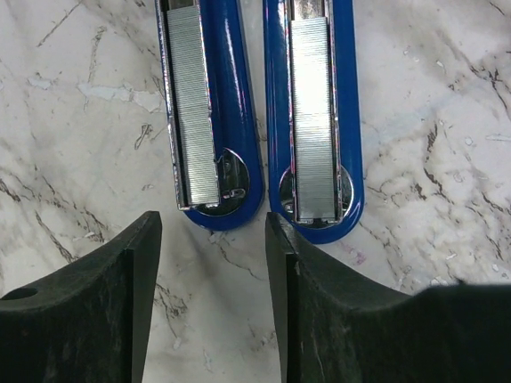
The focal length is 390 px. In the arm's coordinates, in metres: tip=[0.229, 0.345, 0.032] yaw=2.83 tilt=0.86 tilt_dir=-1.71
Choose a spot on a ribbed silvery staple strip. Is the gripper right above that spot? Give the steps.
Ribbed silvery staple strip: at (185, 33)
Where the gripper would land: (220, 217)
Error right in the image ≈ -0.006 m
Error up in the image ≈ 0.068 m
Image right, in the arm's axes = (cos(yaw), sin(yaw)) = (cos(2.83), sin(2.83)) = (-0.952, 0.307)
Image up, in the arm's axes = (-sin(yaw), cos(yaw)) = (-0.307, -0.952)
Move = error right × image right + error up × image up = -0.006 × (-0.952, 0.307) + 0.068 × (-0.307, -0.952) = (-0.015, -0.067) m
New position = tip + move = (0.229, 0.345) + (-0.015, -0.067) = (0.214, 0.278) m
Distance to move = √((-0.015)² + (-0.067)²) = 0.069 m
Lined up (within 0.02 m)? 0.069 ≥ 0.02, so no
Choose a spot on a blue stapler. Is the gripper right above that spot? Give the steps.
Blue stapler: at (203, 60)
Where the gripper would land: (220, 217)
Error right in the image ≈ 0.000 m
Error up in the image ≈ 0.058 m
Image right, in the arm's axes = (cos(yaw), sin(yaw)) = (cos(2.83), sin(2.83)) = (-0.952, 0.307)
Image up, in the arm's axes = (-sin(yaw), cos(yaw)) = (-0.307, -0.952)
Move = error right × image right + error up × image up = 0.000 × (-0.952, 0.307) + 0.058 × (-0.307, -0.952) = (-0.018, -0.055) m
New position = tip + move = (0.229, 0.345) + (-0.018, -0.055) = (0.211, 0.290) m
Distance to move = √((-0.018)² + (-0.055)²) = 0.058 m
Lined up (within 0.02 m)? 0.058 ≥ 0.02, so no
